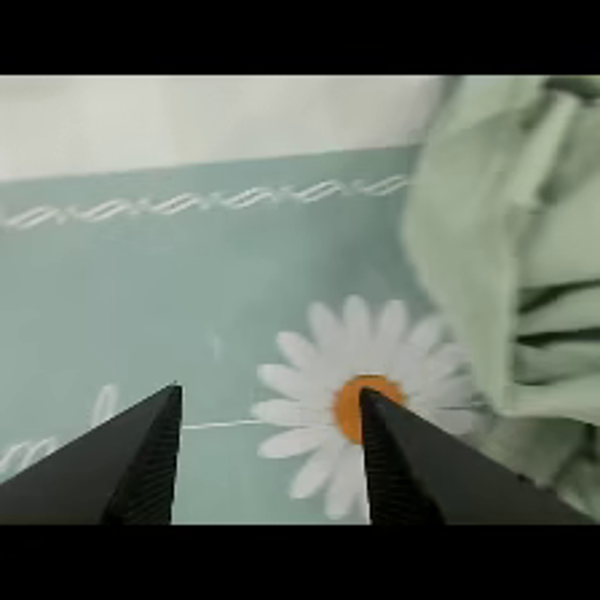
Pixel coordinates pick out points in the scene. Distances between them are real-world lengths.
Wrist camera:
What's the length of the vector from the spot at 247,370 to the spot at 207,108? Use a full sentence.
The vector from the spot at 247,370 to the spot at 207,108 has a length of 12.9 centimeters.

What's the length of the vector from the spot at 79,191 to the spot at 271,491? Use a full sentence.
The vector from the spot at 79,191 to the spot at 271,491 has a length of 17.8 centimeters.

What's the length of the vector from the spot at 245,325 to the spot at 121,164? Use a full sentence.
The vector from the spot at 245,325 to the spot at 121,164 has a length of 9.8 centimeters.

